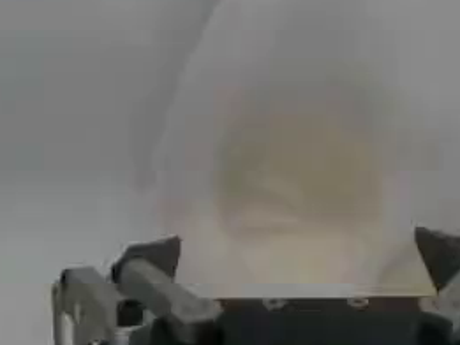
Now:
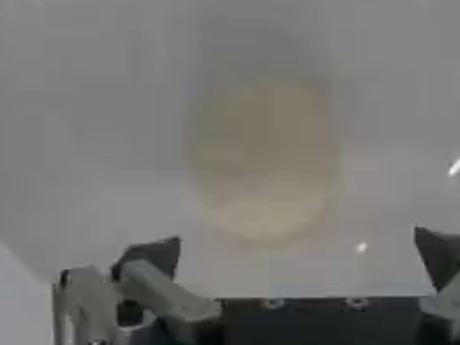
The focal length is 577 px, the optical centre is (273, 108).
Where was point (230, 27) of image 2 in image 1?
[433, 187]
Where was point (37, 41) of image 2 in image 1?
[260, 174]
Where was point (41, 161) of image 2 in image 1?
[237, 287]
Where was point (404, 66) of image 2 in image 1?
out of view
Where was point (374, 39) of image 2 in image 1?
out of view
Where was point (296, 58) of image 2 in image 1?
out of view
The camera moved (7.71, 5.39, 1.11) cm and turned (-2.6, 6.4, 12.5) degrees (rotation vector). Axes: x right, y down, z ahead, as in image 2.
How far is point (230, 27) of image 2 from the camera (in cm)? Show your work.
Same point in image 1: (433, 187)
Lens distortion: small
Without the rotation = (433, 187) rotated by (2.6, -6.4, -12.5) degrees = (375, 131)
Shift in x = 375 − 230 = 145 px
Pixels from centre = 375 − 273 = 102 px
Depth = (focal length × move right − pixels from centre × move ahead) / shift = (577 × 7.71 − 102 × 1.11) / 145 = (4448.67 − 113.22) / 145 = 4335.45 / 145 = 29.9 cm
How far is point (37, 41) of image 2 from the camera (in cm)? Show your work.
Same point in image 1: (260, 174)
Lens distortion: small
Without the rotation = (260, 174) rotated by (2.6, -6.4, -12.5) degrees = (208, 156)
Shift in x = 208 − 37 = 171 px
Pixels from centre = 208 − 273 = -65 px
Depth = (focal length × move right − pixels from centre × move ahead) / shift = (577 × 7.71 − (-65) × 1.11) / 171 = (4448.67 − (-72.15)) / 171 = 4520.82 / 171 = 26.4 cm
